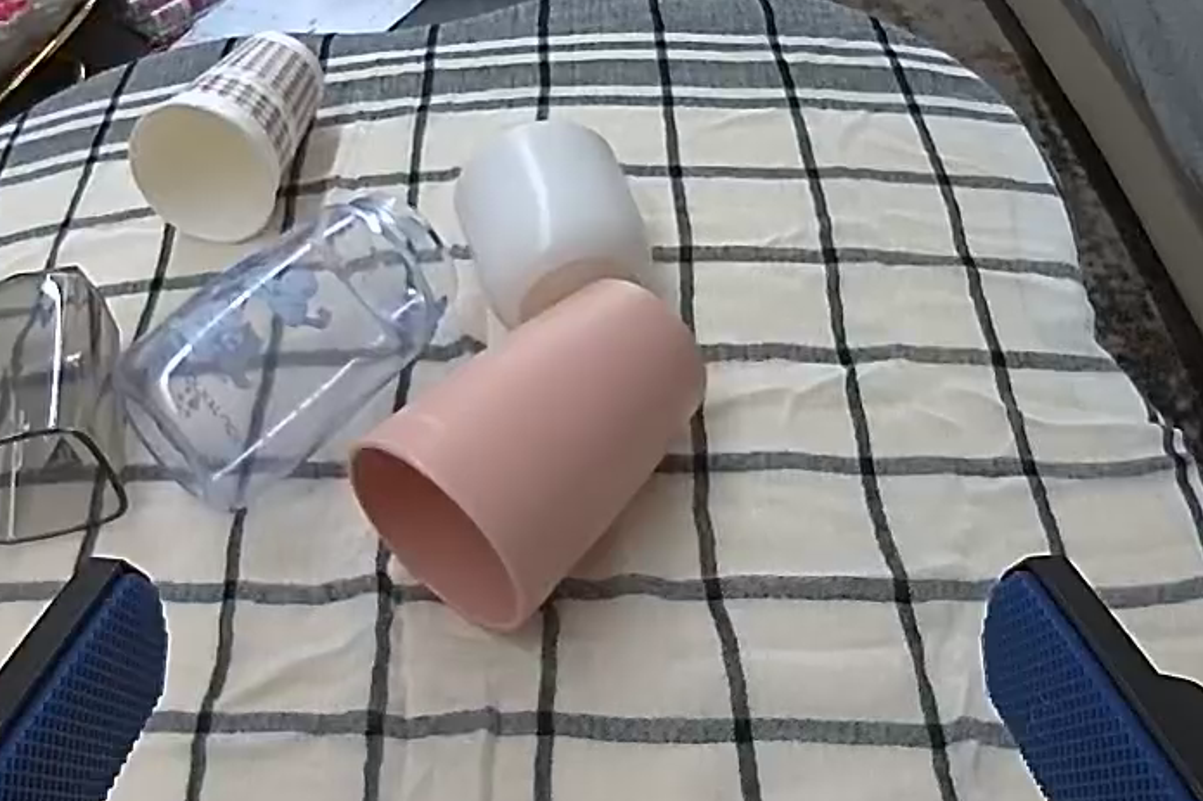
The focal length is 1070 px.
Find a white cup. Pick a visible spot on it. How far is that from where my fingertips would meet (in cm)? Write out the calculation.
Where the fingertips would meet: pixel (582, 568), depth ≈ 12.9 cm
White cup: pixel (558, 210), depth ≈ 38.4 cm
Ahead = object depth − fingertip depth = 38.4 − 12.9 = 25.5 cm
Right of the fingertips ≈ -0.7 cm
Down from the fingertips ≈ -5.9 cm
Straight-line distance = √(ahead² + right² + down²) = √(25.5² + (-0.7)² + (-5.9)²) = 26.2 cm
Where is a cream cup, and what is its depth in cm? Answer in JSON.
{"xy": [220, 140], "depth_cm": 43.6}
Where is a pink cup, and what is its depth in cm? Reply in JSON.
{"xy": [532, 452], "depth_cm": 30.1}
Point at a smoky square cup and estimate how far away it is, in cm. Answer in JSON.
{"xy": [33, 409], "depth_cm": 38.0}
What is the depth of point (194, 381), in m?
0.335
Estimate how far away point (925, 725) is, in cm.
28.8
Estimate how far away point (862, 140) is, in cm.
48.5
